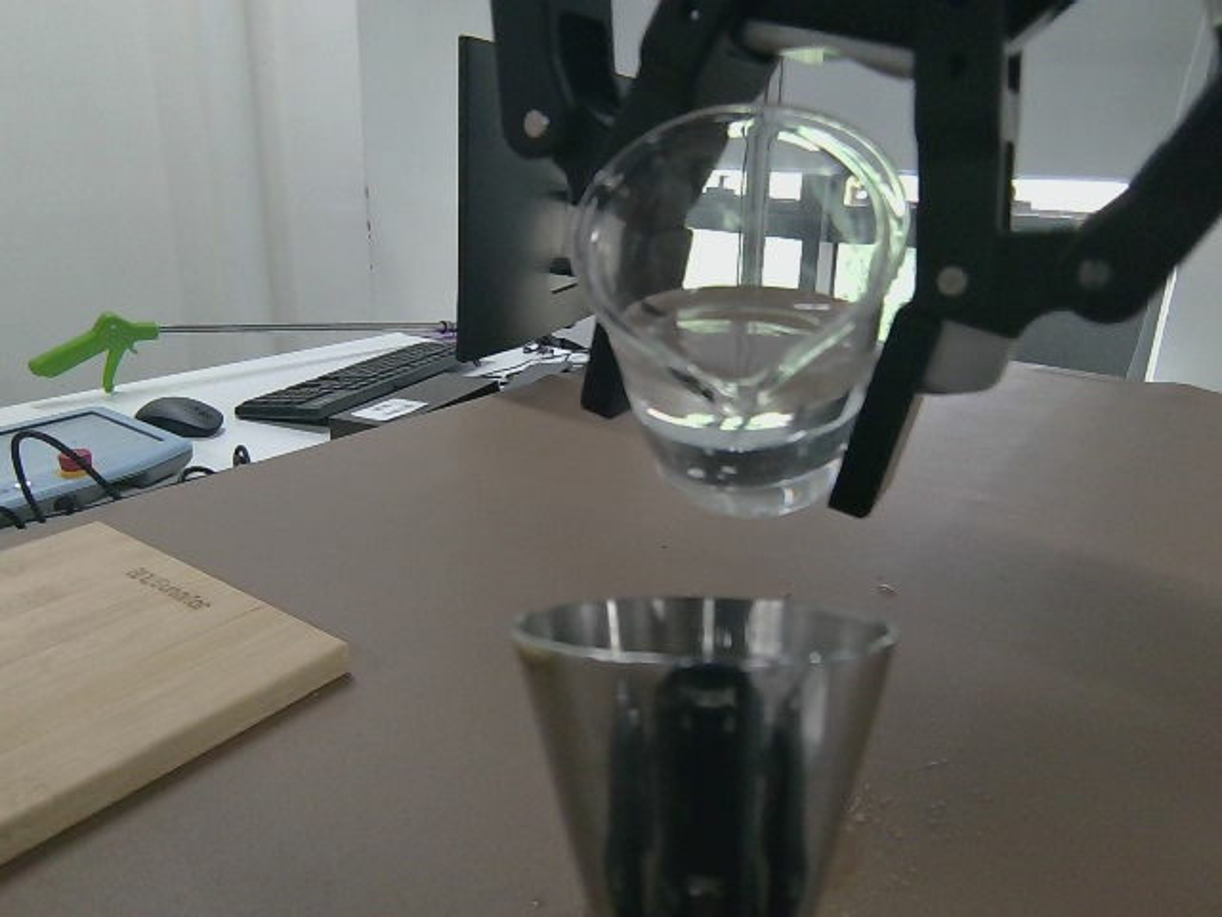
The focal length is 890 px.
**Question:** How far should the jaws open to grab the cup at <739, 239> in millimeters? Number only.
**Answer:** 54

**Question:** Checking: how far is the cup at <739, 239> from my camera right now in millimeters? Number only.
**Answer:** 148

